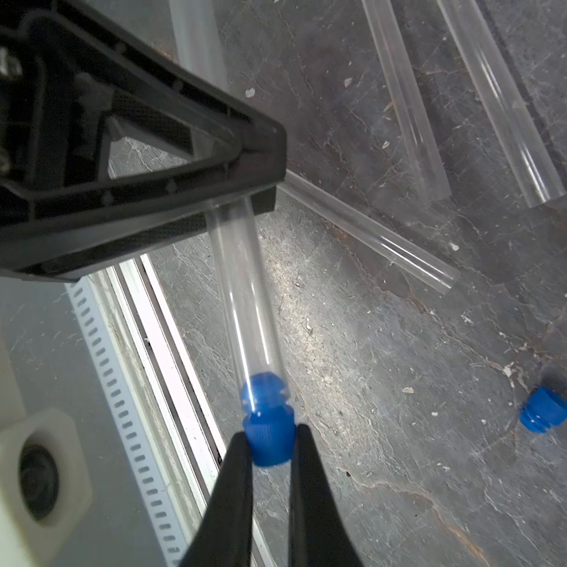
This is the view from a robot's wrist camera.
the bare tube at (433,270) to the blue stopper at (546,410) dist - 3.3 inches
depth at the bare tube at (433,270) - 7.5 inches
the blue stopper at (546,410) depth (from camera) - 6.4 inches
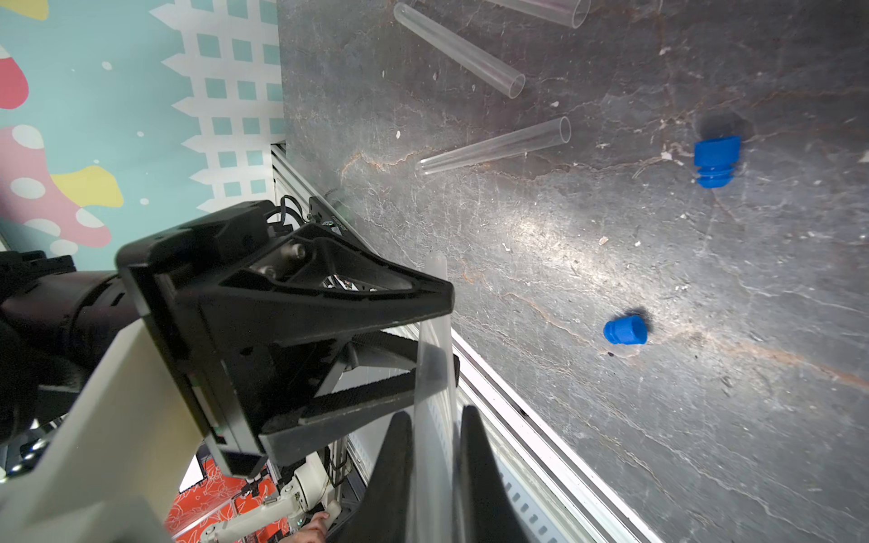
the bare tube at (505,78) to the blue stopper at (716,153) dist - 5.2 inches
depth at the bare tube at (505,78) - 8.4 inches
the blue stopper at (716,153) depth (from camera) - 5.5 inches
